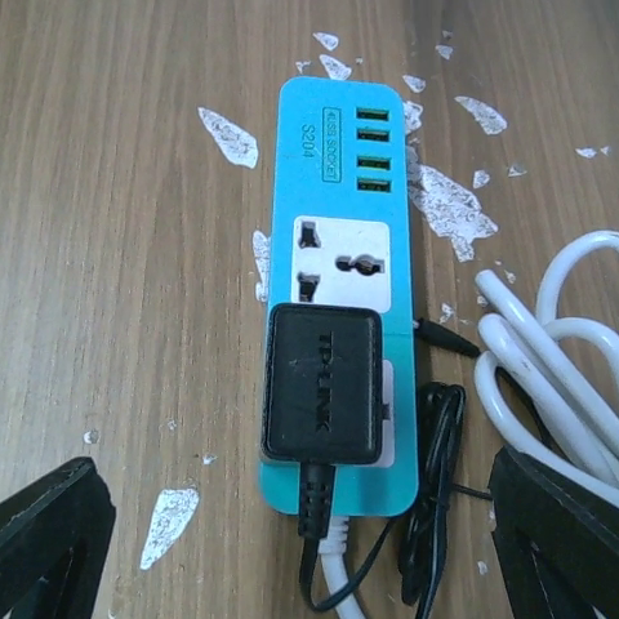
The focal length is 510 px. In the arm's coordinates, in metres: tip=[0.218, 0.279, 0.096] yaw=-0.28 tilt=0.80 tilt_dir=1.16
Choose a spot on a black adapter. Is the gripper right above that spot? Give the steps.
Black adapter: at (324, 364)
Where the gripper would land: (293, 485)
Offset right in the picture ≈ 0.007 m
Offset up in the picture ≈ 0.025 m
Picture right, in the arm's axes = (cos(yaw), sin(yaw)) = (cos(-0.28), sin(-0.28)) = (0.961, -0.276)
Picture up, in the arm's axes = (-sin(yaw), cos(yaw)) = (0.276, 0.961)
Move = offset right × picture right + offset up × picture up = 0.007 × (0.961, -0.276) + 0.025 × (0.276, 0.961) = (0.014, 0.022) m
Goal = tip + move = (0.218, 0.279) + (0.014, 0.022) = (0.232, 0.301) m
Distance to move = √(0.014² + 0.022²) = 0.026 m
Lined up (within 0.02 m)? 0.026 ≥ 0.02, so no
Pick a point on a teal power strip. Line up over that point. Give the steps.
Teal power strip: at (341, 239)
Where the gripper would land: (293, 485)
Offset right in the picture ≈ 0.022 m
Offset up in the picture ≈ 0.080 m
Picture right, in the arm's axes = (cos(yaw), sin(yaw)) = (cos(-0.28), sin(-0.28)) = (0.961, -0.276)
Picture up, in the arm's axes = (-sin(yaw), cos(yaw)) = (0.276, 0.961)
Move = offset right × picture right + offset up × picture up = 0.022 × (0.961, -0.276) + 0.080 × (0.276, 0.961) = (0.043, 0.071) m
Goal = tip + move = (0.218, 0.279) + (0.043, 0.071) = (0.261, 0.350) m
Distance to move = √(0.043² + 0.071²) = 0.083 m
Lined up before the move (within 0.02 m)? 0.083 ≥ 0.02, so no
